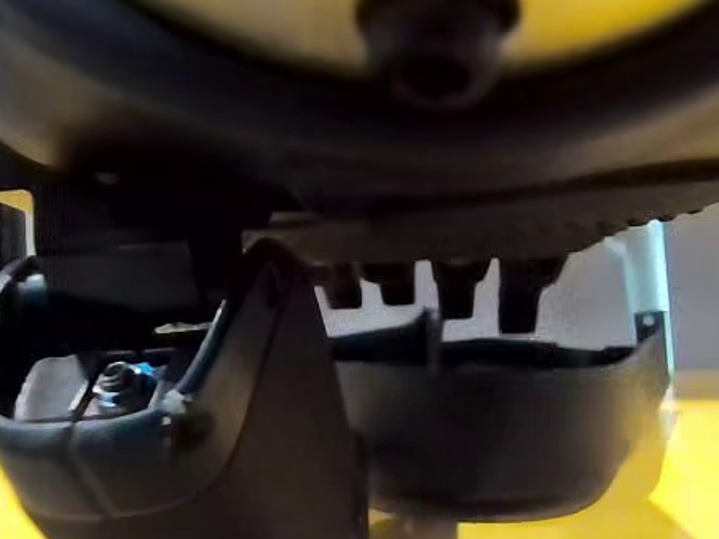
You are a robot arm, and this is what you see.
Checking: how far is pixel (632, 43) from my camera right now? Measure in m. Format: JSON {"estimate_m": 0.042}
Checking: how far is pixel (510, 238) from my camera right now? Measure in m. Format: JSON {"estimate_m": 0.061}
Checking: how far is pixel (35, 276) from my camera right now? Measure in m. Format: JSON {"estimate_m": 0.056}
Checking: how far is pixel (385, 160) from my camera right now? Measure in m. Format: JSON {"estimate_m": 0.048}
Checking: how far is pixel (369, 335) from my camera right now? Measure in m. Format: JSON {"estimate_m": 0.119}
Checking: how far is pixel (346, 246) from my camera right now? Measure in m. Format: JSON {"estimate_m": 0.064}
